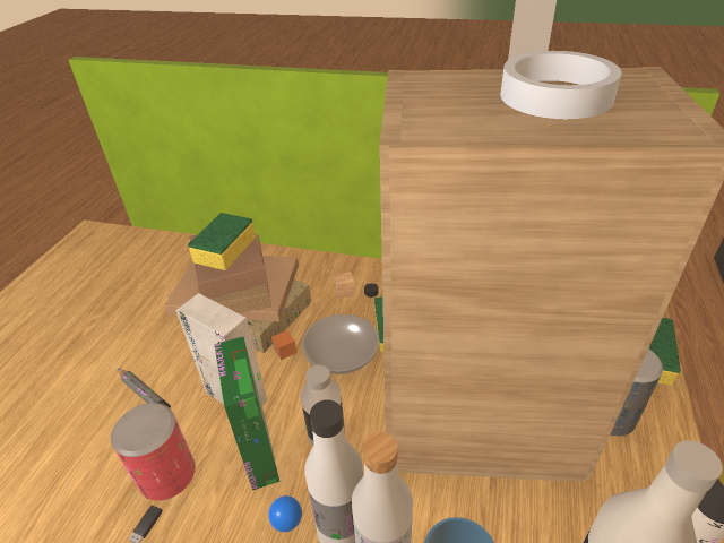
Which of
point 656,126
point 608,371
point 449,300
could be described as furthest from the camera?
point 608,371

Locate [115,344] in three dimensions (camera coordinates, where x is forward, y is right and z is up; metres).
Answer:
(0.887, -0.411, -0.122)

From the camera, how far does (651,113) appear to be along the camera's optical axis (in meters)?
0.424

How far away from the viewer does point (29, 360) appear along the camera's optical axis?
867 mm

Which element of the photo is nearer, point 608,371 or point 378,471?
point 378,471

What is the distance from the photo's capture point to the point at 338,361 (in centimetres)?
83.3

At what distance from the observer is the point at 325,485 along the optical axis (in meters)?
0.522

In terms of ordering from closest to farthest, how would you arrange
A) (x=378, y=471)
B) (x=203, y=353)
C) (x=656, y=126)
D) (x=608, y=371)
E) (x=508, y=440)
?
(x=656, y=126) → (x=378, y=471) → (x=608, y=371) → (x=508, y=440) → (x=203, y=353)

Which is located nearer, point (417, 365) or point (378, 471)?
point (378, 471)

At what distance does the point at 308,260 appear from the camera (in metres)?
1.040

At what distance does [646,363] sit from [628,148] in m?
0.375

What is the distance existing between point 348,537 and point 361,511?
0.379 ft

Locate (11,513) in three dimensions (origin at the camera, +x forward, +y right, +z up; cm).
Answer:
(66.8, -44.1, -30.4)

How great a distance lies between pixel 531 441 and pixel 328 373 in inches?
9.96

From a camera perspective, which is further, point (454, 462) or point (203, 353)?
point (203, 353)

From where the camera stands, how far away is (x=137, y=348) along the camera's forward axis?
87.7 cm

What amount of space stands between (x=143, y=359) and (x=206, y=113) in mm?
526

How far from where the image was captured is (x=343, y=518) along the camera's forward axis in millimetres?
559

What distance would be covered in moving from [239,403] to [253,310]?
0.288m

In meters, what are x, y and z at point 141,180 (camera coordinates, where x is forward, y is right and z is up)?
(1.259, -0.522, 0.216)

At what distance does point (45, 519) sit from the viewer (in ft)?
2.164

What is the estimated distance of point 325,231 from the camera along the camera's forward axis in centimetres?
121.3

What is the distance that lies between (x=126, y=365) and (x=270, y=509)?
1.229ft
